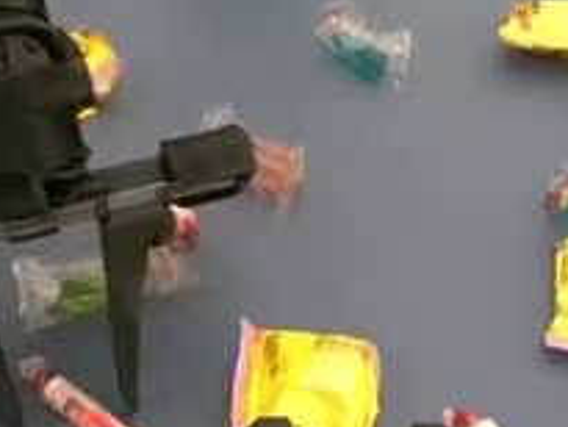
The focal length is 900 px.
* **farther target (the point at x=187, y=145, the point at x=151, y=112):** point at x=151, y=112
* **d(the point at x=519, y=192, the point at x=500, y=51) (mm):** 131
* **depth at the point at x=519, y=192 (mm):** 455
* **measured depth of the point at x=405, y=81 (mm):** 525
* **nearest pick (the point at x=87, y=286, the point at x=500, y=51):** point at x=87, y=286
